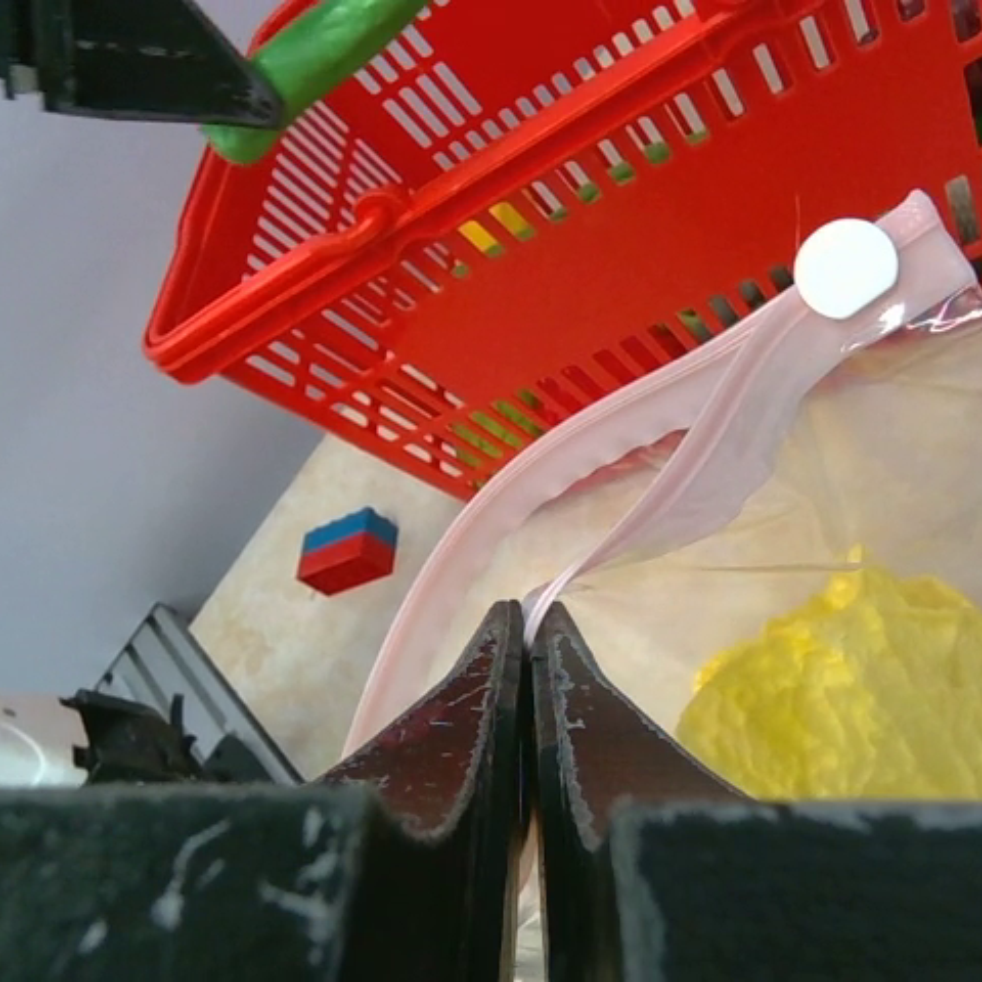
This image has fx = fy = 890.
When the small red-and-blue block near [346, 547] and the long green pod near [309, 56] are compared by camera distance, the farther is the small red-and-blue block.
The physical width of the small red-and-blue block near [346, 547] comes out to 47 mm.
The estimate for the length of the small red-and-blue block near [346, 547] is 72 mm.
